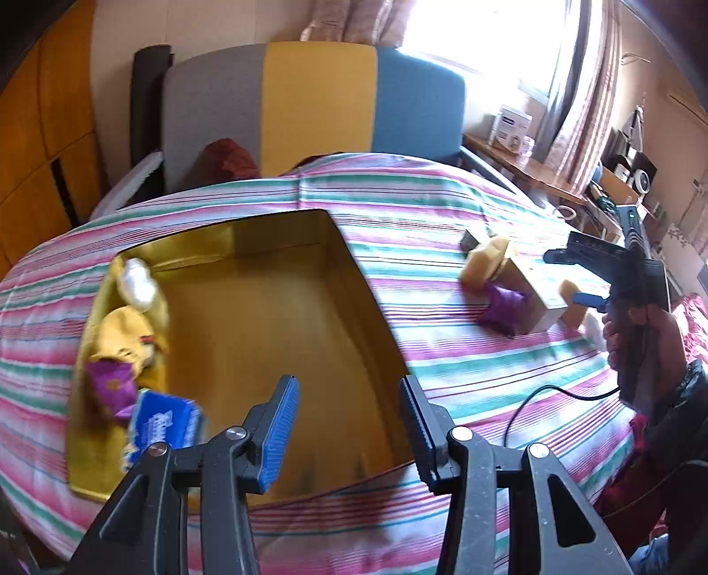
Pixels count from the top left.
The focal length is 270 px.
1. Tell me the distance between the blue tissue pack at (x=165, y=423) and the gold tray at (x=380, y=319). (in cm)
18.5cm.
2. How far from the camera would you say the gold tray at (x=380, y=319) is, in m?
0.210m.
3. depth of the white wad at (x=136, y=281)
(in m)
0.224m.
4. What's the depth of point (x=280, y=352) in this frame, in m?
0.238m.
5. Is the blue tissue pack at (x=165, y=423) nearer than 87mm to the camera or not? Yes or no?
No.
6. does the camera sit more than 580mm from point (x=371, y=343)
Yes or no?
No.
